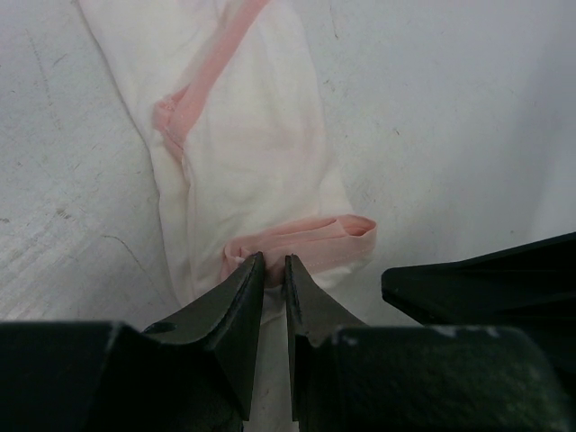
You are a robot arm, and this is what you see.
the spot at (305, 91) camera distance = 18.0 centimeters.
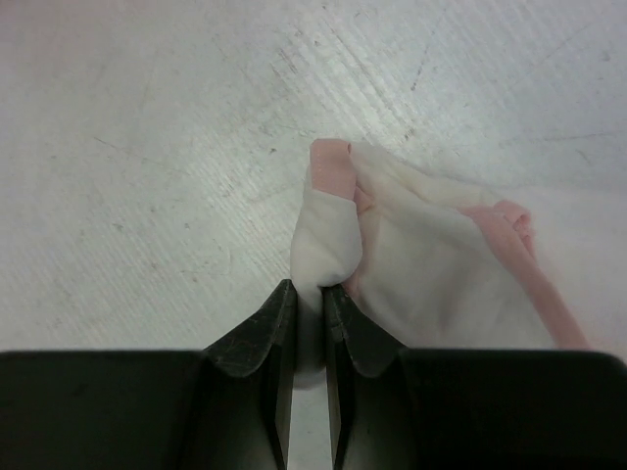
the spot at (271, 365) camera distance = 7.3 centimeters.
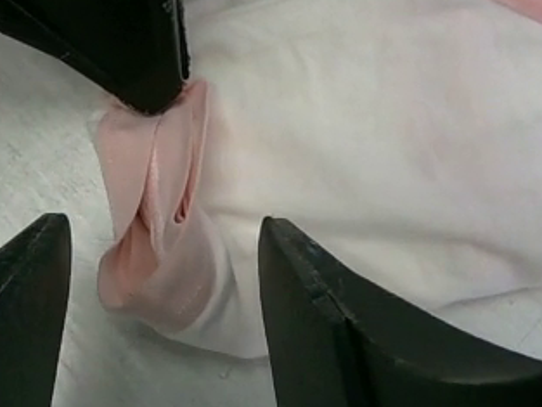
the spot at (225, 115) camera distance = 17.4 centimeters.
